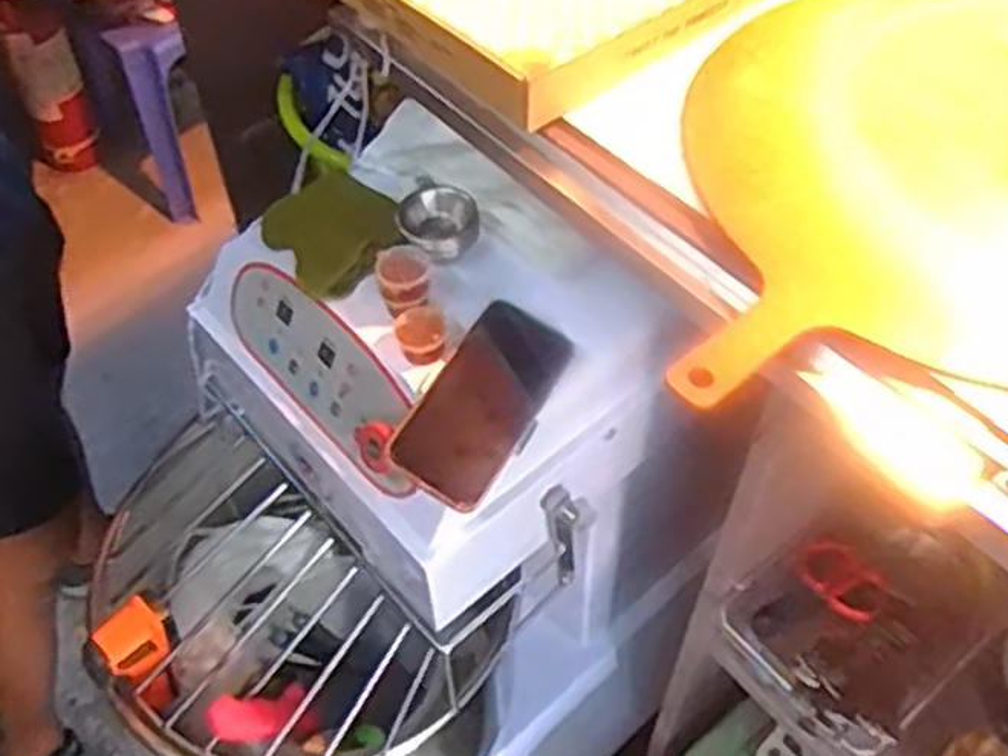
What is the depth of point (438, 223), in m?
0.833
